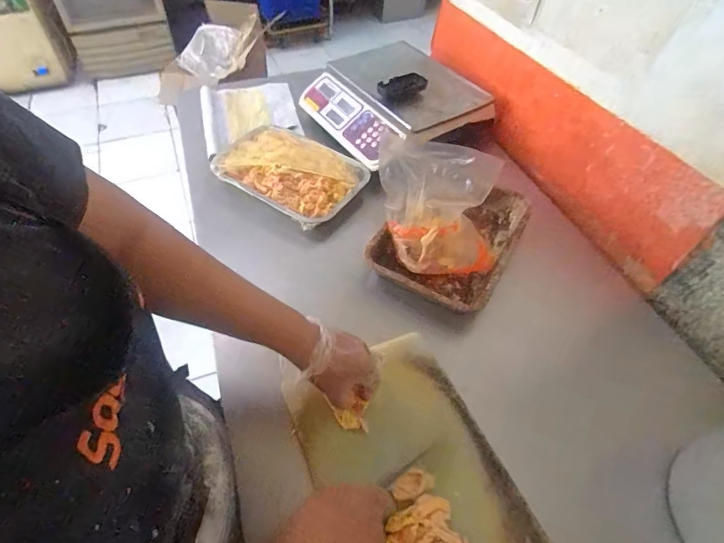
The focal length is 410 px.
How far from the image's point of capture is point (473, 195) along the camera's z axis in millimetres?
657

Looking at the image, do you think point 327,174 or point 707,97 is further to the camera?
point 327,174

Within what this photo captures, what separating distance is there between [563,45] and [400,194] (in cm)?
44.8

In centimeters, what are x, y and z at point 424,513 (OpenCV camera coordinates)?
(6.9, 27.8, 47.9)

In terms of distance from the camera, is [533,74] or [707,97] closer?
[707,97]

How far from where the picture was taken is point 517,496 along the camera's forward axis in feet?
1.699

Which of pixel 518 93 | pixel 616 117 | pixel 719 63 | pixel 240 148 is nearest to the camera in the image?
pixel 719 63

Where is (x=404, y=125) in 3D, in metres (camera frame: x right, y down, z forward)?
(0.081, -0.292, 0.826)

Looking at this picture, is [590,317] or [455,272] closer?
[455,272]

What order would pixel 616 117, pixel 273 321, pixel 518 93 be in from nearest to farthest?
pixel 273 321
pixel 616 117
pixel 518 93

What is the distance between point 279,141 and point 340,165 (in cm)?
15.1

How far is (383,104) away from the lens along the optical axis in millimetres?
873

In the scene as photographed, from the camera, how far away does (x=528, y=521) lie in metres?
0.502

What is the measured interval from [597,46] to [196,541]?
921 millimetres

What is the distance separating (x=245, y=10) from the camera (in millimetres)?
1272

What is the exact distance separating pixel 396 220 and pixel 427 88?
0.356 metres

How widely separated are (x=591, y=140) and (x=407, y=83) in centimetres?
36.9

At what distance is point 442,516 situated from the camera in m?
0.484

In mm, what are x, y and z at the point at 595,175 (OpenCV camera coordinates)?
(433, -181, 817)

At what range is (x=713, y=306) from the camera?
2.228 ft

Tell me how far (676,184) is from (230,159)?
30.89 inches

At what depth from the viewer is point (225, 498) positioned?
1.164 ft

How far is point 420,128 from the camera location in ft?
2.770
